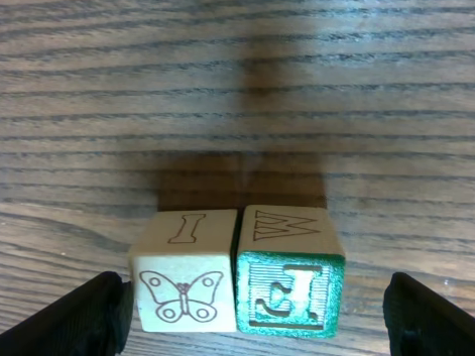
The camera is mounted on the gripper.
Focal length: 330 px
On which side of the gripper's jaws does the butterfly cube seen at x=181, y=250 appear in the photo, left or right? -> Left
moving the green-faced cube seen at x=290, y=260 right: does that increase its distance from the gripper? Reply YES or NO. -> YES
